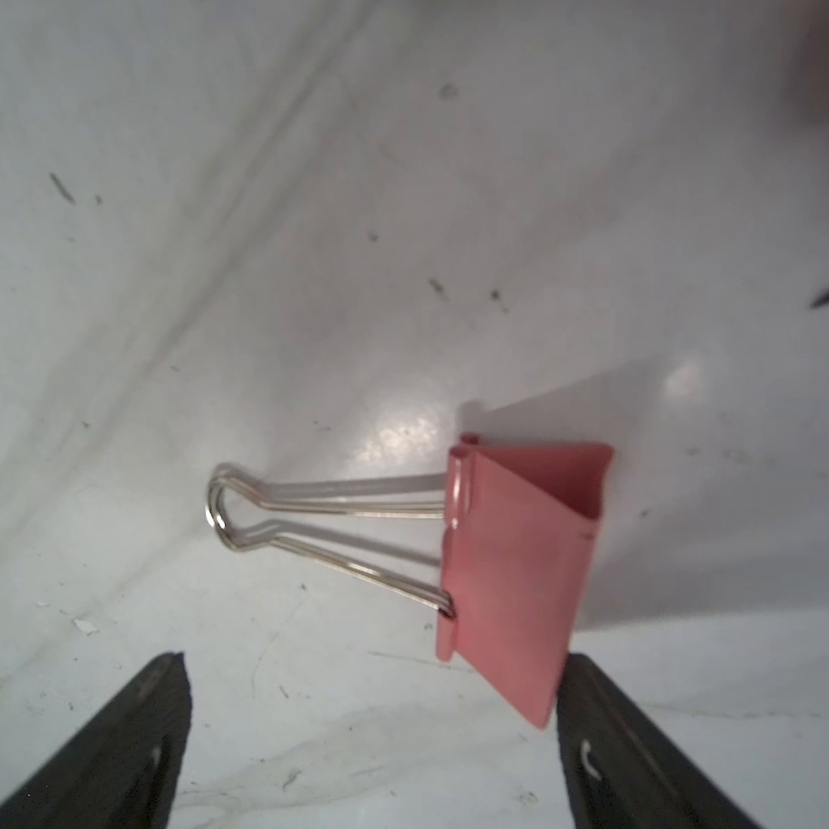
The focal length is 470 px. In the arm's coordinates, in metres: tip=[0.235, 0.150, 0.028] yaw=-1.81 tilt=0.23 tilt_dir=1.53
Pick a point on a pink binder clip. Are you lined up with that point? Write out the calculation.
Pink binder clip: pixel (516, 559)
Going straight down, the gripper lands at: (392, 613)
Gap right in the image ≈ 0.023 m
Gap up in the image ≈ 0.028 m
Image right, in the arm's axes = (cos(yaw), sin(yaw)) = (cos(-1.81), sin(-1.81)) = (-0.237, -0.972)
Image up, in the arm's axes = (-sin(yaw), cos(yaw)) = (0.972, -0.237)
Move = gap right · image right + gap up · image up = 0.023 · (-0.237, -0.972) + 0.028 · (0.972, -0.237) = (0.022, -0.029) m
Target = tip + move = (0.235, 0.150) + (0.022, -0.029) = (0.257, 0.121) m
Length of the move = √(0.022² + (-0.029)²) = 0.036 m
Lined up (within 0.02 m)? 0.036 ≥ 0.02, so no
